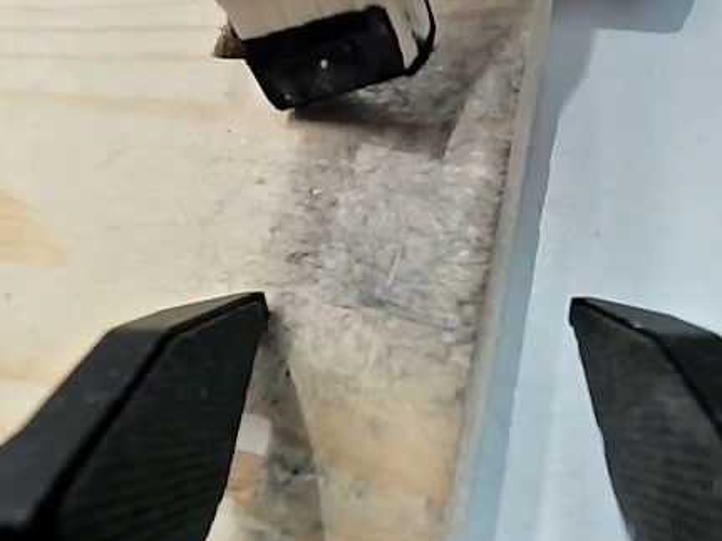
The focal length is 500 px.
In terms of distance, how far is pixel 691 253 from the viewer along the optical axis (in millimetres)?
113

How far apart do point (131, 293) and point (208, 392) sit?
46mm

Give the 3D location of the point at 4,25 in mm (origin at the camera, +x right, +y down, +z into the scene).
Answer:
(-105, -72, 162)

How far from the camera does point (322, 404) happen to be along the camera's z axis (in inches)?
3.59

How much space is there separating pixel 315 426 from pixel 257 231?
0.04 meters

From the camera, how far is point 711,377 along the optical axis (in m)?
0.06

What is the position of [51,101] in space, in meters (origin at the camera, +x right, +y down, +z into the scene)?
(-0.081, -0.044, 0.143)

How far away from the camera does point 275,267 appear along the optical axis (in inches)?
4.12

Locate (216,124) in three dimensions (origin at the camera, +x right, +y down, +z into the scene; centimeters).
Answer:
(-3.3, -3.4, 12.3)

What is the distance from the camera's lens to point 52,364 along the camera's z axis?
11.1 cm

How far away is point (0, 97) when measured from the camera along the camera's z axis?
14.9cm

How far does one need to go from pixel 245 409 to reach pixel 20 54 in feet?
0.42

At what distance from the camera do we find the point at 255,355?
3.91 inches

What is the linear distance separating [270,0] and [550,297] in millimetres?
88

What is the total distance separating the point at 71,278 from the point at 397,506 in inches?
3.37

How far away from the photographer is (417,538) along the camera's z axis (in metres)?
0.08

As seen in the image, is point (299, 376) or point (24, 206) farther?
point (24, 206)

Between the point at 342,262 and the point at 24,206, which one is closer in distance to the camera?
the point at 342,262

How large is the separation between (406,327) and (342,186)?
0.111 ft

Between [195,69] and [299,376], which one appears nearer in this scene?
[299,376]

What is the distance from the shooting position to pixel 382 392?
0.09 metres
